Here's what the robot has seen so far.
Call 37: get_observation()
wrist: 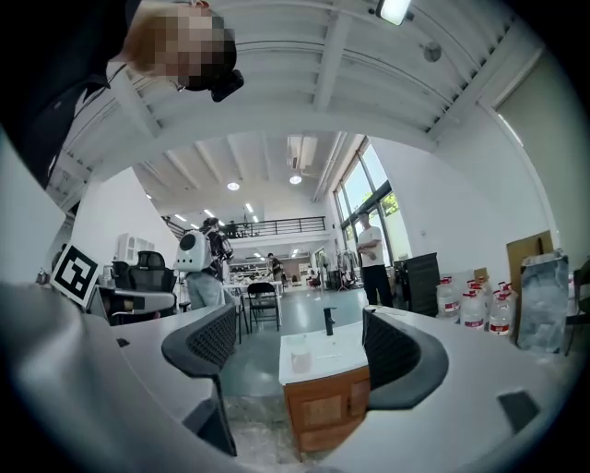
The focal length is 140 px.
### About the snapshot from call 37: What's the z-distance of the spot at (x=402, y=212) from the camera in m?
2.40 m

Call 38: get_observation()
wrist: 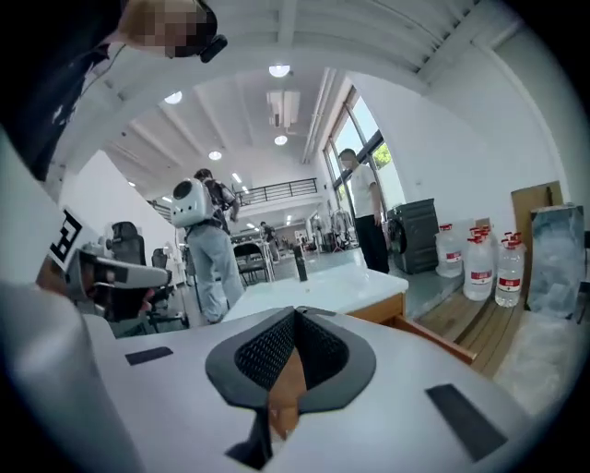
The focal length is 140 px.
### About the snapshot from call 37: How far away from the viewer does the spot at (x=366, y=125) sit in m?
1.22 m

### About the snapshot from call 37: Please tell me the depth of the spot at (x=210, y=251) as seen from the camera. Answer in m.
1.26 m

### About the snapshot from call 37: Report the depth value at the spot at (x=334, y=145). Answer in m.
3.97 m

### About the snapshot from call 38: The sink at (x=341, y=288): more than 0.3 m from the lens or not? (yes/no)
Yes

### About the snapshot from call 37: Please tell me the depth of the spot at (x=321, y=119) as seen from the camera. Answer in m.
1.17 m

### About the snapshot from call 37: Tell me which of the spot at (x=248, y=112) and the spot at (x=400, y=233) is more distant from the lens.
The spot at (x=400, y=233)

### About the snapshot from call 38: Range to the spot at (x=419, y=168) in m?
1.62 m

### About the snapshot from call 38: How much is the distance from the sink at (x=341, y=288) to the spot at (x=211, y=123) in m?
6.41 m

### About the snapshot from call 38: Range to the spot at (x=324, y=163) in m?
5.31 m

